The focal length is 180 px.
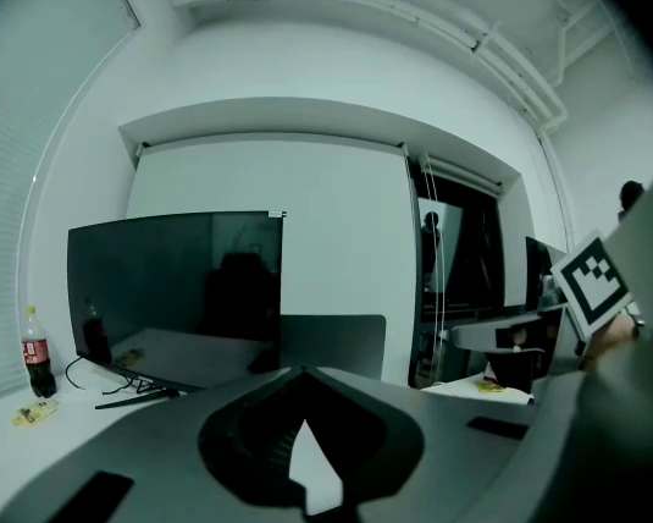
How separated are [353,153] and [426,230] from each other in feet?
1.66

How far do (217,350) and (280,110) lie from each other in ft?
2.79

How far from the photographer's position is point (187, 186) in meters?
0.60

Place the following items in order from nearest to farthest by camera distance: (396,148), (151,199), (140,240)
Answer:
(140,240)
(151,199)
(396,148)

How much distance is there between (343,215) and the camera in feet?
2.33

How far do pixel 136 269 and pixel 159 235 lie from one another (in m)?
0.09

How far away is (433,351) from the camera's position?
0.78m

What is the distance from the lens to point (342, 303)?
66.7 cm

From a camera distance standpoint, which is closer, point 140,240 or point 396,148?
point 140,240

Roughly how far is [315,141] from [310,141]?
21mm

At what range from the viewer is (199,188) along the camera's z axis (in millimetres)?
614

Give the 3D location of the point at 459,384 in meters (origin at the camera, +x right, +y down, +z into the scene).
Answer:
(0.458, 0.395, 0.484)

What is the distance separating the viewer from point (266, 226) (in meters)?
0.30

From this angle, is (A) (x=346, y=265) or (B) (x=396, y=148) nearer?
(A) (x=346, y=265)

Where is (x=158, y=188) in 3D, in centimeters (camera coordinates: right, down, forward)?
(-70.9, -33.2, 57.7)

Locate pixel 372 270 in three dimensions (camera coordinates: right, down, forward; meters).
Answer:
(0.178, 0.034, 0.706)

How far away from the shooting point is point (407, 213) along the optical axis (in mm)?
770

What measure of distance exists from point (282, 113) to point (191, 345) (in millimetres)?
855

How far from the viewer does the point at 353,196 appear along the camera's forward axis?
0.73 metres

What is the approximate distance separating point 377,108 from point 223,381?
101.6cm

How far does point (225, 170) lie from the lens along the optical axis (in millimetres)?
643

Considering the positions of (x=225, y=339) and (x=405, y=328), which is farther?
(x=405, y=328)

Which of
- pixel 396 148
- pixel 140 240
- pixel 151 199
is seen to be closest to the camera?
pixel 140 240
